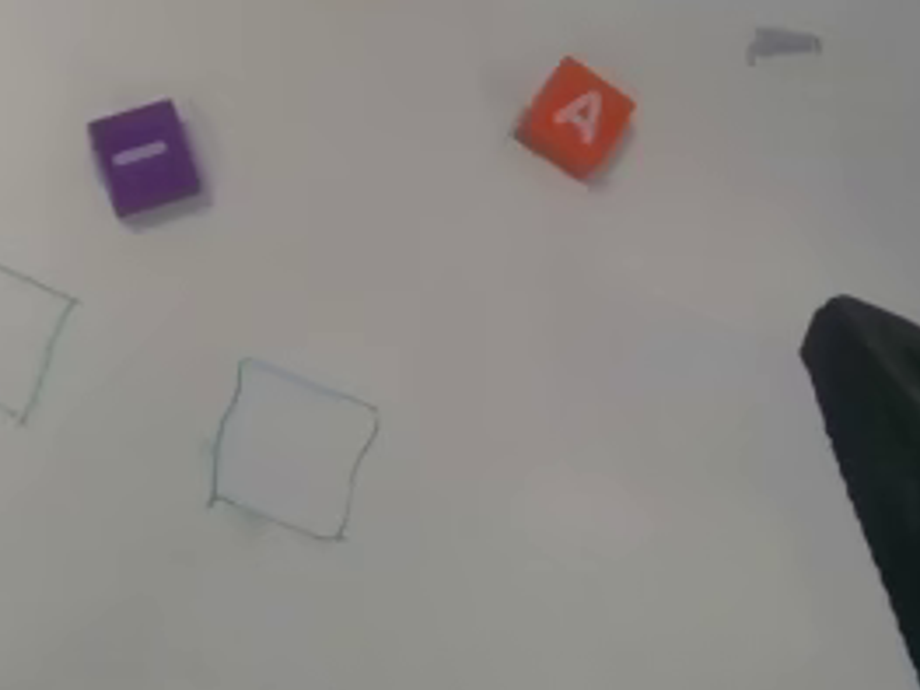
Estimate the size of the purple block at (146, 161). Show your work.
Physical span ~ 3.2 cm
Endpoints: (129, 110), (160, 203)
Span in pixels = sqrt((160 - 129)**2 + (203 - 110)**2) = 98 px
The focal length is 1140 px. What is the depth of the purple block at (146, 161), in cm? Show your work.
Depth = focal length * physical span / span in pixels = 1140 * 3.2 / 98 = 37.2 cm
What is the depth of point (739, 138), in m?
0.41
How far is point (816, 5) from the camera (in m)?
0.42
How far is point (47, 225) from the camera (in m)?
0.38
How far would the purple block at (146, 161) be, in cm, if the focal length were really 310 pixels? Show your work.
Depth = focal length * physical span / span in pixels = 310 * 3.2 / 98 = 10.1 cm
